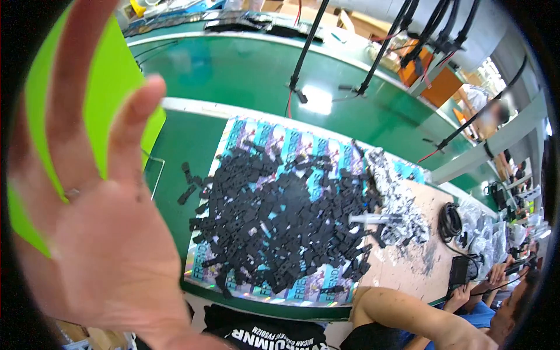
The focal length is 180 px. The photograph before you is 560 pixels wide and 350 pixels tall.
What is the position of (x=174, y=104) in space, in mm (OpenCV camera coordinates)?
(-301, -210, 404)

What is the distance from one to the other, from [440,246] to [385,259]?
0.233 m

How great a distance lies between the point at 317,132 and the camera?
0.423 metres

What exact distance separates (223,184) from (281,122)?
20.4 cm

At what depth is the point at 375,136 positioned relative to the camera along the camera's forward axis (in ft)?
3.031

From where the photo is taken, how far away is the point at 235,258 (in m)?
0.305

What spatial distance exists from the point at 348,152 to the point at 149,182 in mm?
483

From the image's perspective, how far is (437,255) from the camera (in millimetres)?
342

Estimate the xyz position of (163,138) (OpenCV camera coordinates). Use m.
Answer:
(-0.300, -0.104, 0.373)

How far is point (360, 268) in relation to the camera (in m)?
0.320

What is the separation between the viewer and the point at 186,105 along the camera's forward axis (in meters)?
0.405

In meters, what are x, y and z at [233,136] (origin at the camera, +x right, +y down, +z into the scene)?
(-0.110, -0.097, 0.391)

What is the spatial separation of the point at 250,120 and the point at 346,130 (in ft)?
2.443

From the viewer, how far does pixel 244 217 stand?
12.97 inches

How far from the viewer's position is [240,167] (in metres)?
0.360

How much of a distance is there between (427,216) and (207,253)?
1.853 feet

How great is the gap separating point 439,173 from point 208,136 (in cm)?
69.3

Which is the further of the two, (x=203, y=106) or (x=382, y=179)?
(x=203, y=106)

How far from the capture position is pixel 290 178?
1.233 ft
